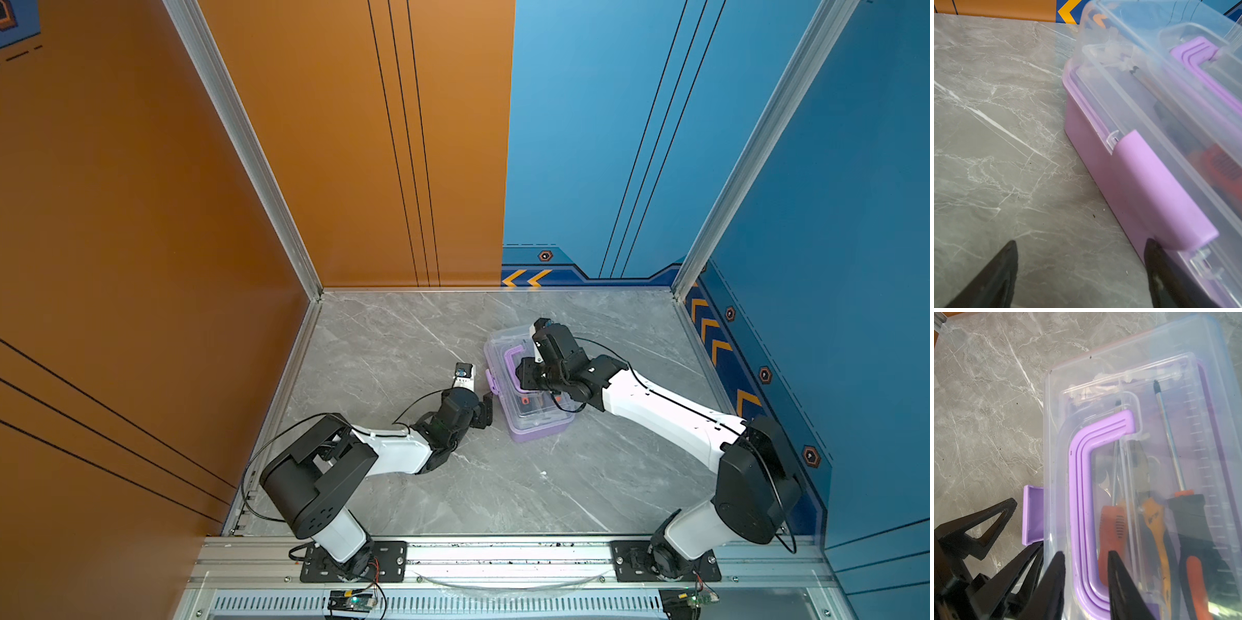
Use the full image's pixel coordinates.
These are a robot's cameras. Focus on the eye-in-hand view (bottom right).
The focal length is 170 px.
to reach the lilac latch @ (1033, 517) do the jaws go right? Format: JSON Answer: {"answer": false}
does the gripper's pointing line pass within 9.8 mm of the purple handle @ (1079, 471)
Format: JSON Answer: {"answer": false}
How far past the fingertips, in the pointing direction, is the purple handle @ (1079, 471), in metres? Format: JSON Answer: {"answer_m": 0.051}
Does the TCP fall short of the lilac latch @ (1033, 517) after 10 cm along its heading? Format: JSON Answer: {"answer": false}
